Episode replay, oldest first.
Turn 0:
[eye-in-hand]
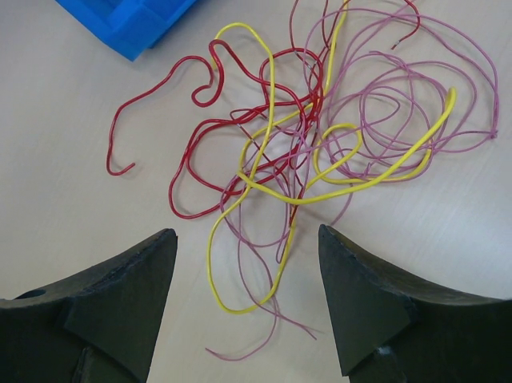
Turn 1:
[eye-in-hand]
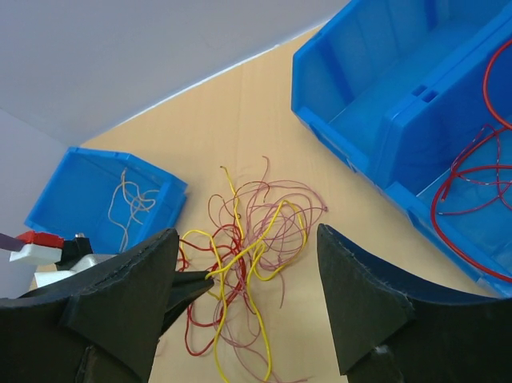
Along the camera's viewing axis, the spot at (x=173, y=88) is 0.655 metres out.
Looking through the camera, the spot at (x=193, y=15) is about 0.517 metres away.
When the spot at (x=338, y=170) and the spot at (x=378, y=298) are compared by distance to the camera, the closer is the spot at (x=378, y=298).
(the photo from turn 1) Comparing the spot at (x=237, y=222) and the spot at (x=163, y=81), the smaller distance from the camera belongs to the spot at (x=237, y=222).
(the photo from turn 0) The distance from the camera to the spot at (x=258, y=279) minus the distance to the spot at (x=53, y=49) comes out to -0.086 metres.
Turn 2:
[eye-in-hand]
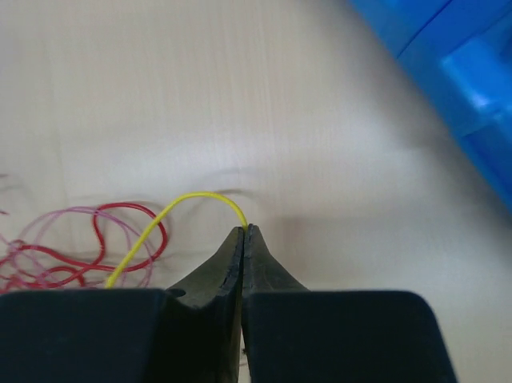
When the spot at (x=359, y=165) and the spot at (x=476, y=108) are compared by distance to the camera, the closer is the spot at (x=476, y=108).
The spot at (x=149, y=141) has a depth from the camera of 0.184 metres.
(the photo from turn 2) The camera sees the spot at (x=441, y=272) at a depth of 0.167 metres.
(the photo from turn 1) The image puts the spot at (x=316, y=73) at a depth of 0.357 metres.
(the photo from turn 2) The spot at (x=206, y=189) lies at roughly 0.181 metres from the camera.
